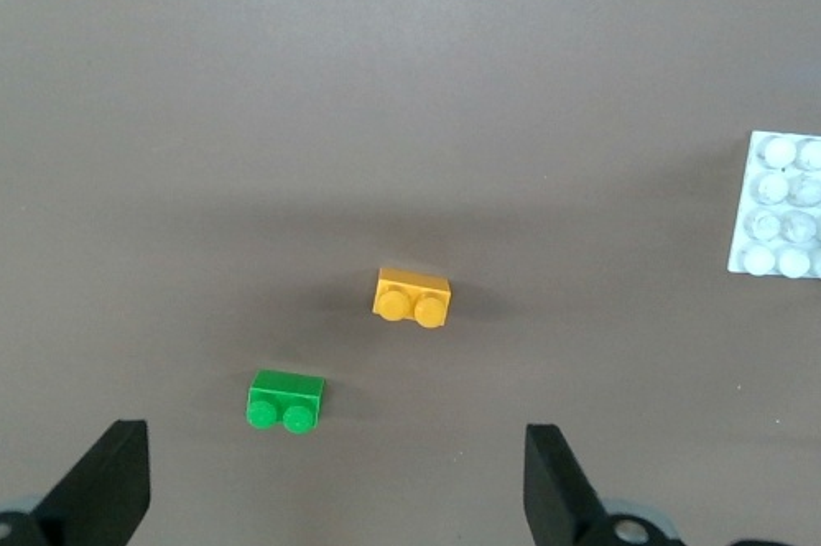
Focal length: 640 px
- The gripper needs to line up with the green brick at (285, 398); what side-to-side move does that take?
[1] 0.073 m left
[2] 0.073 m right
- 1
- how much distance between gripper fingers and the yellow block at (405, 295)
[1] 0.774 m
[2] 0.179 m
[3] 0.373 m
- 3
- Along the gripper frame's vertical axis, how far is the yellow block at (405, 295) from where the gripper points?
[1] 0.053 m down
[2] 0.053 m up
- 1
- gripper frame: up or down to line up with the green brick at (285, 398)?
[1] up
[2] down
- 2
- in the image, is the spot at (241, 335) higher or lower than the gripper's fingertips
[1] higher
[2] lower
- 1
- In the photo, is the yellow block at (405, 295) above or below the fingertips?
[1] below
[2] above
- 2
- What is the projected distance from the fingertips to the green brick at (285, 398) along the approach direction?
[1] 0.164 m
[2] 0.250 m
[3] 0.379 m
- 3
